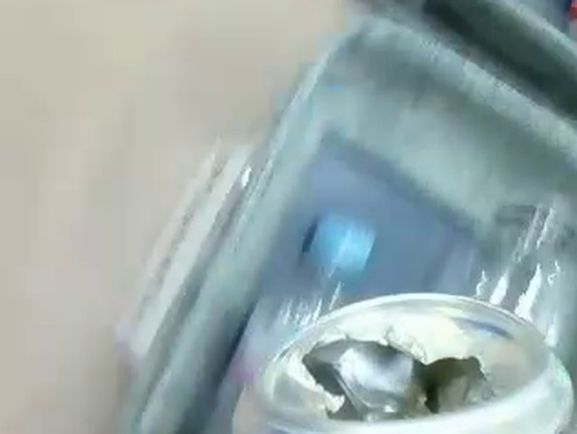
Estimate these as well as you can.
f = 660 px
The actual distance between the point at 299,64 and the point at 15,55 is close to 16.9 centimeters.
Looking through the camera, the point at 15,55 is about 35.9 centimeters away.
The estimated depth of the point at 299,64 from the camera is 38.9 centimeters.
The depth at the point at 363,398 is 10.6 centimeters.
Between the point at 279,24 and the point at 24,422, the distance is 27.6 centimeters.
The depth at the point at 279,24 is 39.0 centimeters.
The point at 75,0 has a depth from the camera of 36.8 centimeters.
The point at 24,422 lies at roughly 34.0 centimeters from the camera.
